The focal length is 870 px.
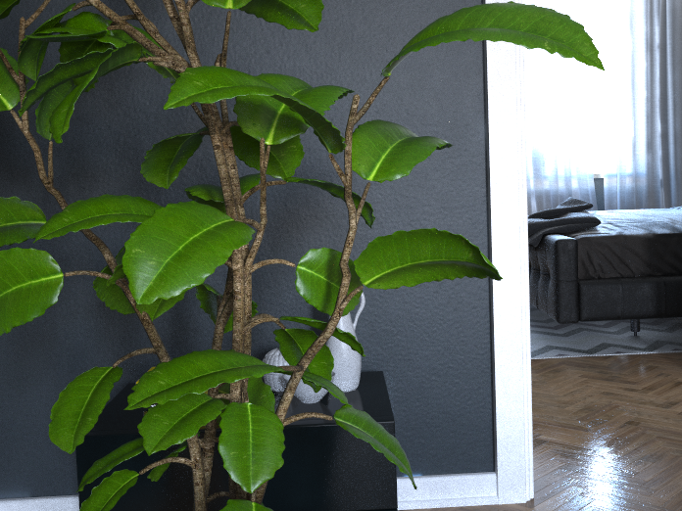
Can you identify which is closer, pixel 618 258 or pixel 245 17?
pixel 245 17

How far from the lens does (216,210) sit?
1.10 m

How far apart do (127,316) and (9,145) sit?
531 mm

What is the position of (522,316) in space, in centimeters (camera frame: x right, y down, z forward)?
(48, 16, 230)

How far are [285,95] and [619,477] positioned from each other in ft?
6.23

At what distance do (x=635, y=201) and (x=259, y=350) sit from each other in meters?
5.23

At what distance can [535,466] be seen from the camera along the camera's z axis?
2608 millimetres

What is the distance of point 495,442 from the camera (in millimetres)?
2340

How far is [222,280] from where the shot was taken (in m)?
2.31

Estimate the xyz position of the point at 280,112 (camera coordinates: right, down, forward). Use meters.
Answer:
(-0.08, -0.20, 1.21)

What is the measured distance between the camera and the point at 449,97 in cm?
226

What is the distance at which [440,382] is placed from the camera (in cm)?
234

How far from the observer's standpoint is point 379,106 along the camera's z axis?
89.3 inches

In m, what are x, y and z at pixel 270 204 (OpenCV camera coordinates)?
(-0.18, -0.14, 2.29)

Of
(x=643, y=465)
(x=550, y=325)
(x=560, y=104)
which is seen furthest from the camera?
(x=560, y=104)

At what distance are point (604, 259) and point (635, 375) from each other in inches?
27.8

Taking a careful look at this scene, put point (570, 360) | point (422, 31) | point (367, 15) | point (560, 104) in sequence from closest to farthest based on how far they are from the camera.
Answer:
point (422, 31)
point (367, 15)
point (570, 360)
point (560, 104)

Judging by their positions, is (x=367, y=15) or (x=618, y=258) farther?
(x=618, y=258)

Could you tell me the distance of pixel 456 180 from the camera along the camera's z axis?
2285 millimetres

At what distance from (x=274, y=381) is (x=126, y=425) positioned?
353 millimetres

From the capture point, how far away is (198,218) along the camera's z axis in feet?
3.50

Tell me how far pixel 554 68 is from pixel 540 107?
32 cm

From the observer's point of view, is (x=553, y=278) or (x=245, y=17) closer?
(x=245, y=17)
